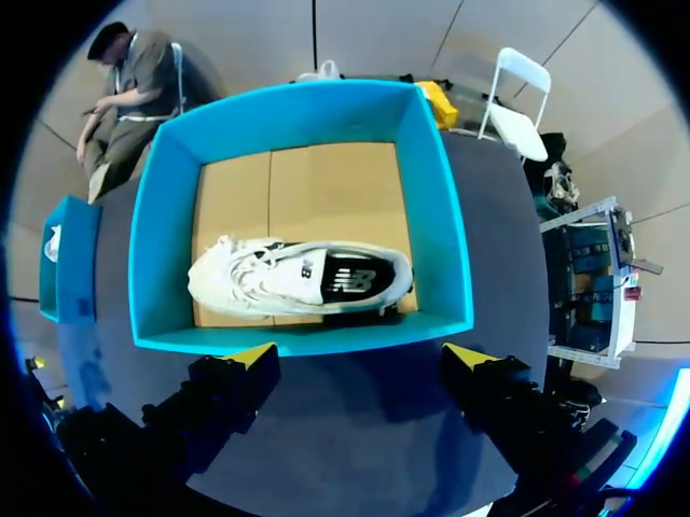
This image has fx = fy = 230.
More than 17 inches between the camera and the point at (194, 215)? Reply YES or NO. NO
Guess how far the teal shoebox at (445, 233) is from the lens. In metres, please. 0.226 metres
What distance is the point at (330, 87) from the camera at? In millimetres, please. 217 millimetres
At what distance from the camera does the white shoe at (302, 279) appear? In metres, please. 0.207 metres
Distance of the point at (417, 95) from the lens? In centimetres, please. 22.2 centimetres
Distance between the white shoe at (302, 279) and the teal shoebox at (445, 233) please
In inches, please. 6.0 inches
